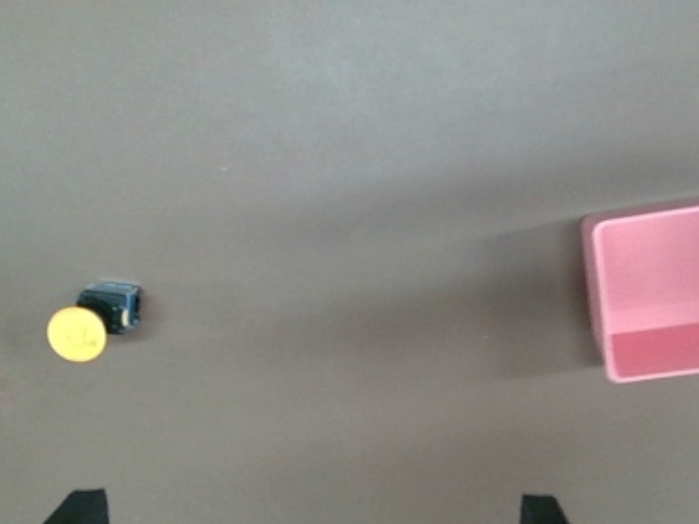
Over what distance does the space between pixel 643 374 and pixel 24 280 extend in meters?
0.463

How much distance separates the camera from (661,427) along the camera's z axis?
20.82 inches

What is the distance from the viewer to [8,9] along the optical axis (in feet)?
1.676

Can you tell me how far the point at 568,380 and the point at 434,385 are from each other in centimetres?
10.2

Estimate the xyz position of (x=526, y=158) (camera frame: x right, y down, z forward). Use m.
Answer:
(0.127, -0.074, 0.497)

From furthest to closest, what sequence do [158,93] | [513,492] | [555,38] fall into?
[513,492]
[158,93]
[555,38]

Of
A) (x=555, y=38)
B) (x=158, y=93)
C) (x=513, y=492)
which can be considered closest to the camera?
(x=555, y=38)

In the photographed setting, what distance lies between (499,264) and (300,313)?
0.154 m

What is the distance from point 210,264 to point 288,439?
0.153 m

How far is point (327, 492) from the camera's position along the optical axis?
56.7cm

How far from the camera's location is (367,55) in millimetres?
493

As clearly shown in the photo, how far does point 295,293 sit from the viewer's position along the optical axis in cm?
53.5

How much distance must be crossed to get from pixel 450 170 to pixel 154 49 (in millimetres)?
231

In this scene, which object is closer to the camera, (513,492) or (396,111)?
(396,111)

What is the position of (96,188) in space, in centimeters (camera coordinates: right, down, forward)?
(-19.1, -5.5, 53.3)

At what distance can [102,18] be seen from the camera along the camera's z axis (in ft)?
1.659

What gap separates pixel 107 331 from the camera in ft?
1.670

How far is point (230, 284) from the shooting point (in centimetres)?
53.8

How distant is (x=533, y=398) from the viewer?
534 mm

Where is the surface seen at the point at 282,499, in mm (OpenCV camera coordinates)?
(-54, 194, 572)

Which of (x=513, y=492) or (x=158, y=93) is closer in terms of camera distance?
(x=158, y=93)

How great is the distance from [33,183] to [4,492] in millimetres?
267

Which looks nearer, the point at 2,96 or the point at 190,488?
the point at 2,96
